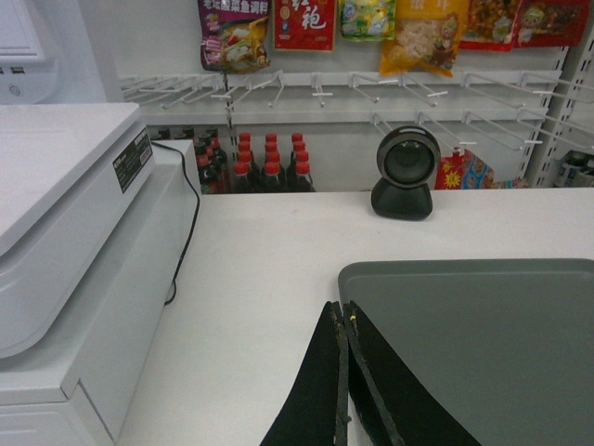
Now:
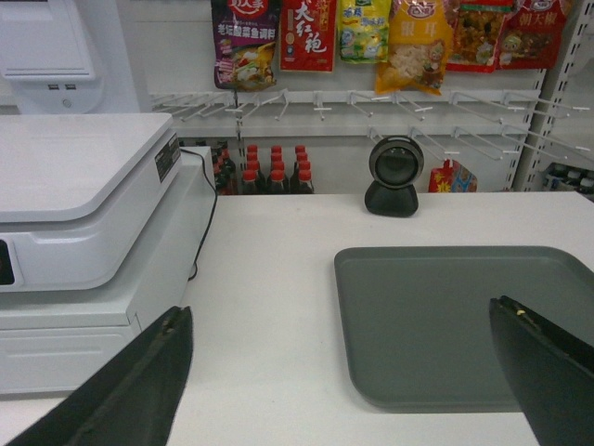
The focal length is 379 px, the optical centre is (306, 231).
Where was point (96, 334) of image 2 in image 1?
[23, 412]
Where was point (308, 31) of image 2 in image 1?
[305, 4]
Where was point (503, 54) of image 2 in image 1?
[523, 30]
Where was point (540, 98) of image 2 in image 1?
[561, 79]
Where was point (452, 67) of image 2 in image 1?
[465, 45]
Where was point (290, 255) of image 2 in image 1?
[285, 270]
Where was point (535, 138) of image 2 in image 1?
[553, 124]
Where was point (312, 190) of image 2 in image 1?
[310, 184]
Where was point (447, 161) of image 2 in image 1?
[457, 149]
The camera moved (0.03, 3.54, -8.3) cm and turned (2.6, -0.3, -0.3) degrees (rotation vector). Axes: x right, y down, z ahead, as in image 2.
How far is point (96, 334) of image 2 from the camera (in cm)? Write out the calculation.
In image 1: (23, 412)
Lens distortion: small
Corrected for the turn = (23, 412) rotated by (-2.6, 0.3, 0.3) degrees = (19, 431)
Parallax in y = 431 - 334 = 97 px
Pixels from centre = 431 - 231 = 200 px
Depth = (focal length × move down - pixels from centre × move ahead) / parallax = (379 × 3.54 - 200 × (-8.3)) / 97 = (1341.66 - (-1660)) / 97 = 3001.66 / 97 = 30.9 cm
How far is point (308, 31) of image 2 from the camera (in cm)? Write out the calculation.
In image 1: (305, 4)
Lens distortion: small
Corrected for the turn = (305, 4) rotated by (-2.6, 0.3, 0.3) degrees = (308, 27)
Parallax in y = 27 - 31 = -4 px, too small to triangulate
Estimated depth ≈ 94.6 cm
